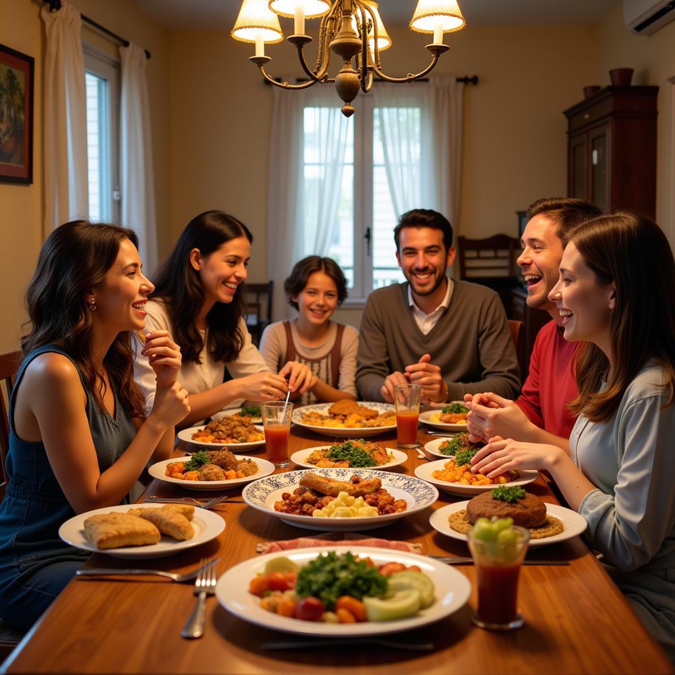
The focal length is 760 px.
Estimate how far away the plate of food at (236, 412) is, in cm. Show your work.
Edge pixels: (211, 417), (261, 421)
True size ≈ 15.9 cm
Size in pixels = √((261 − 211)² + (421 − 417)²) = 50 px
Distance from the camera = focal length × true size ÷ size in pixels = 760 × 15.9 ÷ 50 = 241.7 cm
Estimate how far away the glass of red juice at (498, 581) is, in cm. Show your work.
Edge pixels: (498, 517), (498, 630)
True size ≈ 15.5 cm
Size in pixels = 630 − 517 = 113 px
Distance from the camera = focal length × true size ÷ size in pixels = 760 × 15.5 ÷ 113 = 104.2 cm
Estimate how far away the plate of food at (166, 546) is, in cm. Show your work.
Edge pixels: (59, 530), (224, 530)
True size ≈ 28.3 cm
Size in pixels = 224 − 59 = 165 px
Distance from the camera = focal length × true size ÷ size in pixels = 760 × 28.3 ÷ 165 = 130.4 cm
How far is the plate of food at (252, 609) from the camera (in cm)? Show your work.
Edge pixels: (215, 592), (470, 592)
True size ≈ 34.7 cm
Size in pixels = 470 − 215 = 255 px
Distance from the camera = focal length × true size ÷ size in pixels = 760 × 34.7 ÷ 255 = 103.4 cm
